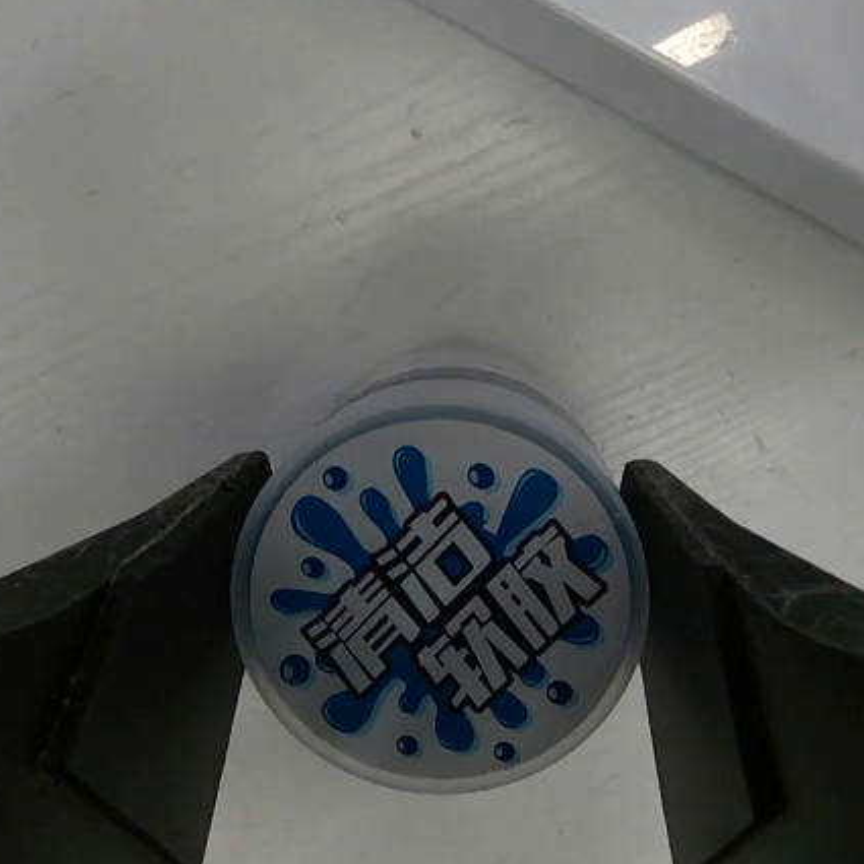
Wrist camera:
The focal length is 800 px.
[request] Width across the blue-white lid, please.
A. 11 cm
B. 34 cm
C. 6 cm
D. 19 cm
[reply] C
